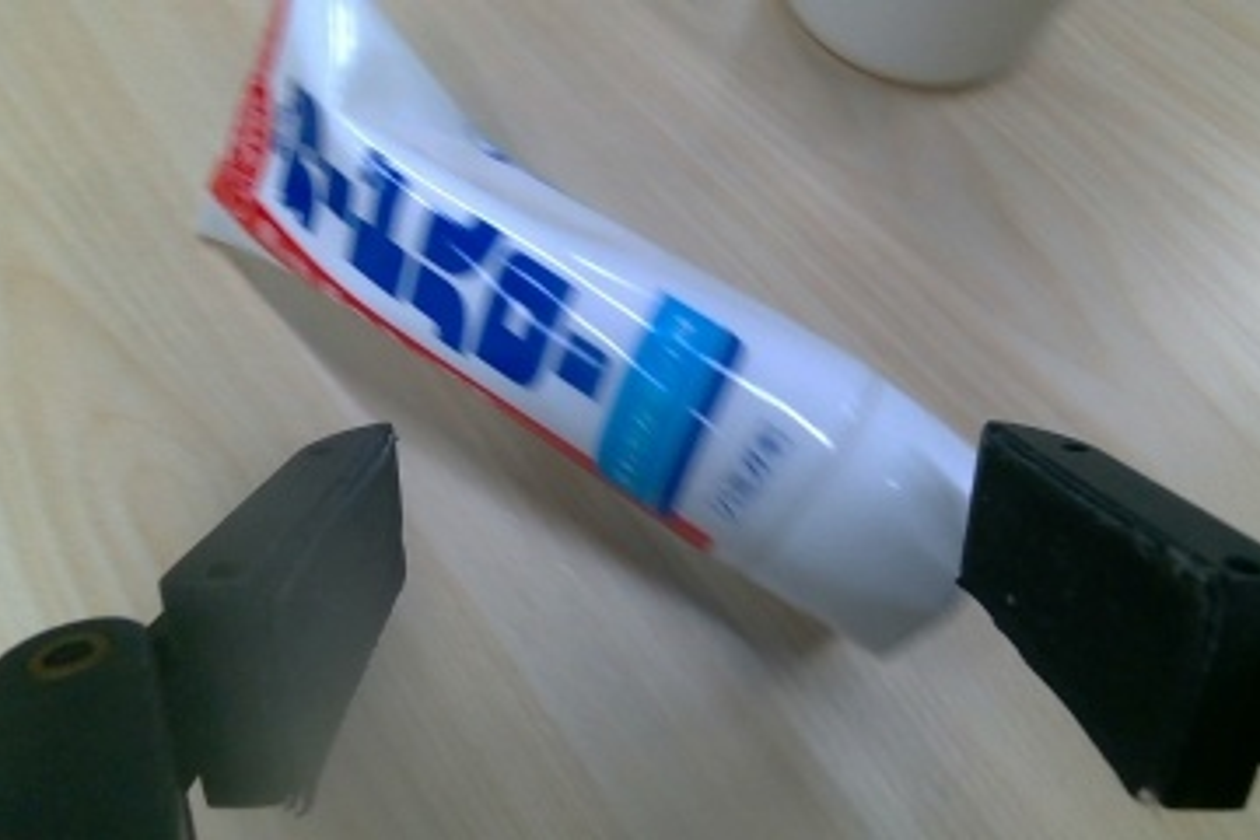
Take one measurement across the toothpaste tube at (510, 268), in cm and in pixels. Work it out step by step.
True span ≈ 14.1 cm
Edge pixels: (250, 77), (952, 593)
Apparent span = √((952 − 250)² + (593 − 77)²) = 871 px
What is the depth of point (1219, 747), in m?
0.064
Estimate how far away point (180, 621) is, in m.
0.062
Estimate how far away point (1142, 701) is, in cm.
6.8
